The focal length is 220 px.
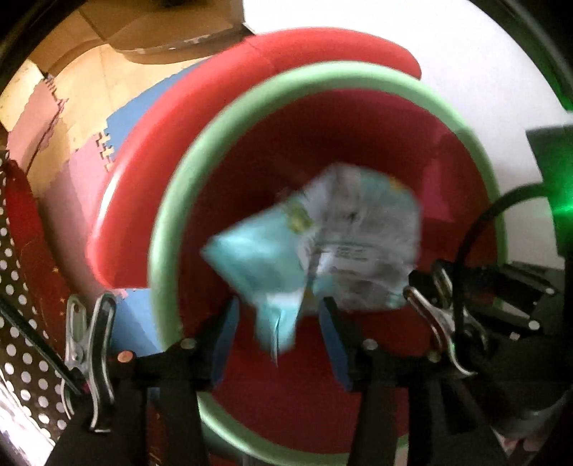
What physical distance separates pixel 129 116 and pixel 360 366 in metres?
0.86

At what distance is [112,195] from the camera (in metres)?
0.10

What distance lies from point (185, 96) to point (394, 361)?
161 mm

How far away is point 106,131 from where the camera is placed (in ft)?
1.72

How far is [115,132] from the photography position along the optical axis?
20.78 inches

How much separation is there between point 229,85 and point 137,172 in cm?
7.3

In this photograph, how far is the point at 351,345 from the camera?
0.257 ft

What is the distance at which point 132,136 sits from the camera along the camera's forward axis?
0.318 ft

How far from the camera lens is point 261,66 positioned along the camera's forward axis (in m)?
0.10

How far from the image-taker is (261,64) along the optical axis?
99 millimetres

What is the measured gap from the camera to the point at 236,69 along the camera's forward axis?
3.80 inches

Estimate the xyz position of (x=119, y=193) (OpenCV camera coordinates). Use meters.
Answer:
(-0.097, -0.031, 0.106)

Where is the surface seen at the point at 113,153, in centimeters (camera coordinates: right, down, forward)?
(-55.1, -30.4, 53.5)

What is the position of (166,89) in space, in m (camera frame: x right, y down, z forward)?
(-0.376, -0.522, 0.532)

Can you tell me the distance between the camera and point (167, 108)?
9.5 cm
